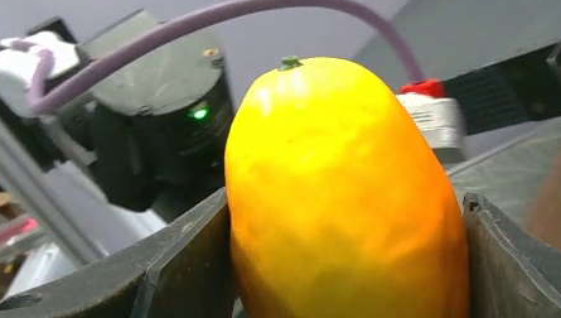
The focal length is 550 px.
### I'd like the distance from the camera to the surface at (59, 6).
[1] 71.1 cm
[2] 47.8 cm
1

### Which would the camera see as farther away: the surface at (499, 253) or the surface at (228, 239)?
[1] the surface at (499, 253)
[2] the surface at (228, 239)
2

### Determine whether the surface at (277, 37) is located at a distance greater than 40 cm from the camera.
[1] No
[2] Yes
2

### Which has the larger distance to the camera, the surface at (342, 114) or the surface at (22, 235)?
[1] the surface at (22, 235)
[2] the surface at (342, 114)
1

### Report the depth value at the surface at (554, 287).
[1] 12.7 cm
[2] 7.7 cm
2

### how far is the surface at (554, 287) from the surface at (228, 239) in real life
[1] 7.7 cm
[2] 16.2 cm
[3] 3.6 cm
1

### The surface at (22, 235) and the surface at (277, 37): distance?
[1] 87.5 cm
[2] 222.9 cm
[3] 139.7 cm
1

